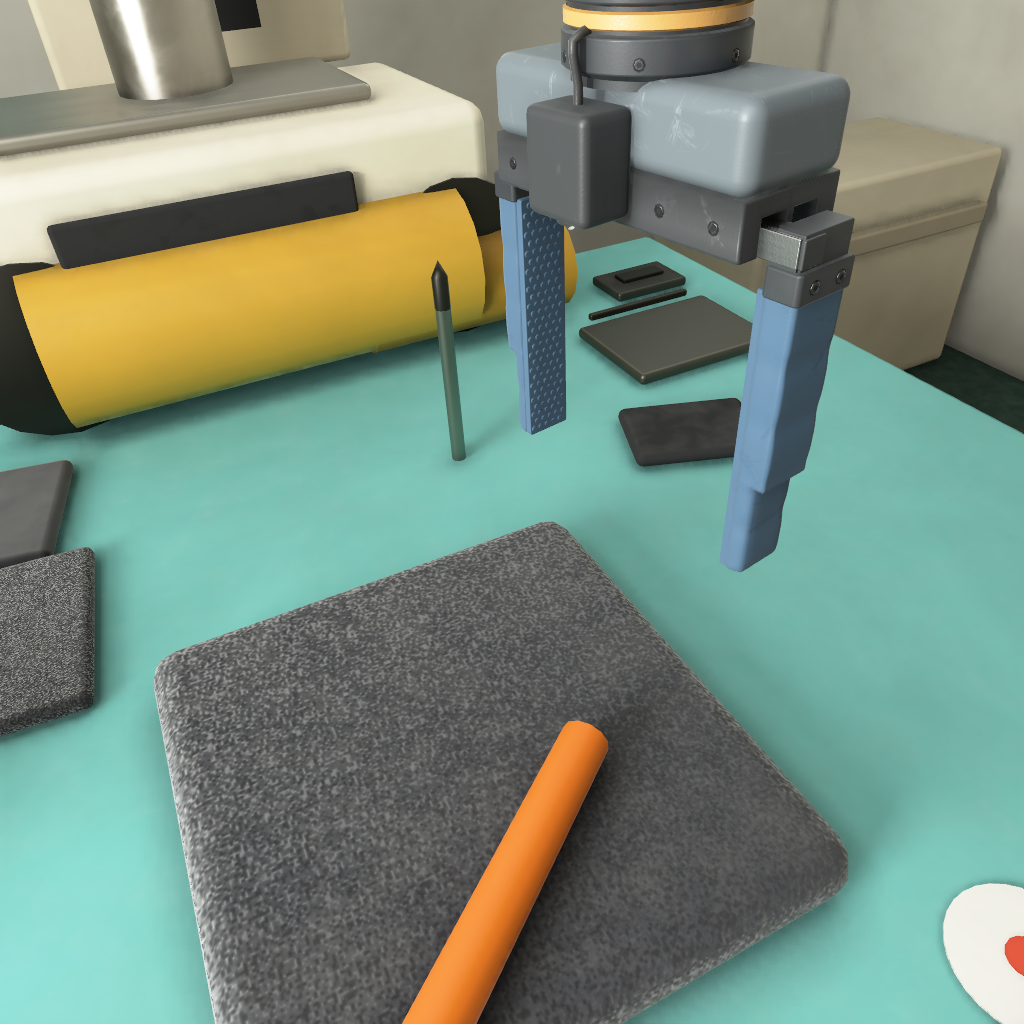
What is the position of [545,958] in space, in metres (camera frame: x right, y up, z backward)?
(0.023, -0.300, -0.547)

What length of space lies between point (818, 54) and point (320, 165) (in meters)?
2.588

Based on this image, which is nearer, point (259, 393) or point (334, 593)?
point (334, 593)

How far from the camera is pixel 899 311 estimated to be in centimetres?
259.9

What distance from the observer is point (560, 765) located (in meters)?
0.619

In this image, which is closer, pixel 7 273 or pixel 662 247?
pixel 7 273

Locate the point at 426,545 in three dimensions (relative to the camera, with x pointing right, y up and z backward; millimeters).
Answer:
(-103, -40, -983)

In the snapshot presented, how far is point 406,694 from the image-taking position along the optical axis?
730 mm

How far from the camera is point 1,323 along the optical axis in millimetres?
1095

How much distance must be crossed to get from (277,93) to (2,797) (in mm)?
1037

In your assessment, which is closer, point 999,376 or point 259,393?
point 259,393

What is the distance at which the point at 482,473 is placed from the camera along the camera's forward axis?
109.5cm

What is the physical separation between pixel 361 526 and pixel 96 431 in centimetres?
50.9

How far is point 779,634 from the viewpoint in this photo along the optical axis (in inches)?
33.18

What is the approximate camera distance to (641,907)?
1.871 feet

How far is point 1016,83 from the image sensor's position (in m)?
2.428

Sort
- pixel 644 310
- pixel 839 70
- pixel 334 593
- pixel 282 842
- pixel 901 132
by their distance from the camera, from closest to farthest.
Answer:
pixel 282 842 → pixel 334 593 → pixel 644 310 → pixel 901 132 → pixel 839 70

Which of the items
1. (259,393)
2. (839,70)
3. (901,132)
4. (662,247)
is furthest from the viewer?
(839,70)

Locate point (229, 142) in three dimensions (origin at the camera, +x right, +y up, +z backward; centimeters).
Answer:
(-39.3, 51.4, -113.3)

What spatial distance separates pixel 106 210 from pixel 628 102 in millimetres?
1050

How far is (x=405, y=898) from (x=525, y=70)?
20.86 inches

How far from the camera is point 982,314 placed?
2.761 metres

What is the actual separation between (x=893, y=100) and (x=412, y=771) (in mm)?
3038
